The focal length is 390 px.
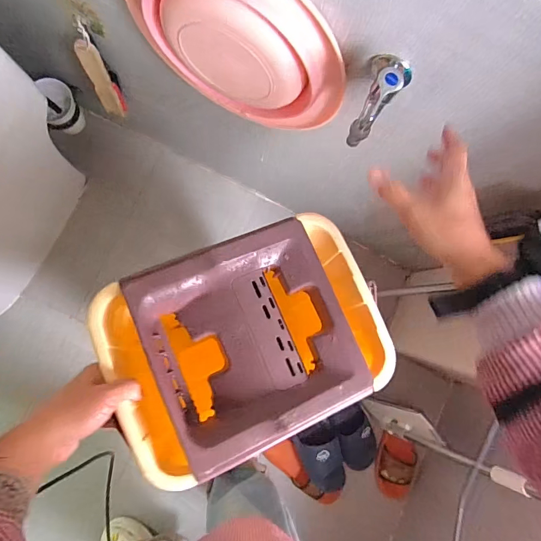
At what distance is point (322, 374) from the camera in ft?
1.427

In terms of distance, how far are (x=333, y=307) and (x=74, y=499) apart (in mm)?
1076

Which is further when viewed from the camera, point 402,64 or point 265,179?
point 265,179

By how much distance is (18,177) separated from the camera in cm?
80.5

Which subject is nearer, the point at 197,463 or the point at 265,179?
the point at 197,463

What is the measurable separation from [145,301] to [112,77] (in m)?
0.589

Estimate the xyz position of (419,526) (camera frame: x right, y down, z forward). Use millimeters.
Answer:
(427, 732, 1105)

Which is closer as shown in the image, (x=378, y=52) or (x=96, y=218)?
(x=378, y=52)

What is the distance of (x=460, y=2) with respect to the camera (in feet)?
1.087

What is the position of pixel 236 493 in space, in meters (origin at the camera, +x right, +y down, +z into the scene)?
(-0.071, 0.469, 0.827)

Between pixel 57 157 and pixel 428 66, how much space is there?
80.9 cm

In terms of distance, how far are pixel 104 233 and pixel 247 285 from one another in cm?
79.6

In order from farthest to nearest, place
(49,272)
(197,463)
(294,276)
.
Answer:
(49,272) → (294,276) → (197,463)

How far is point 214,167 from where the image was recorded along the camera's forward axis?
42.34 inches

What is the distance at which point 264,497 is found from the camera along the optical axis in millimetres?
810

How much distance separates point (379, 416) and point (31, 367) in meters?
0.976

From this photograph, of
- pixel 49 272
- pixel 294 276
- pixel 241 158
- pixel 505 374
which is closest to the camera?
pixel 505 374

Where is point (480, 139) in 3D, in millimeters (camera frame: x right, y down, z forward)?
(267, -165, 488)

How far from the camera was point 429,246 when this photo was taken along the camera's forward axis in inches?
13.14

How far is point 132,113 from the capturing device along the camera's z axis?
3.386ft

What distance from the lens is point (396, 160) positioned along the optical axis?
0.635 metres

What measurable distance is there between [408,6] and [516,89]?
138 millimetres

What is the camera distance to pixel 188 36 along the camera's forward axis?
19.14 inches
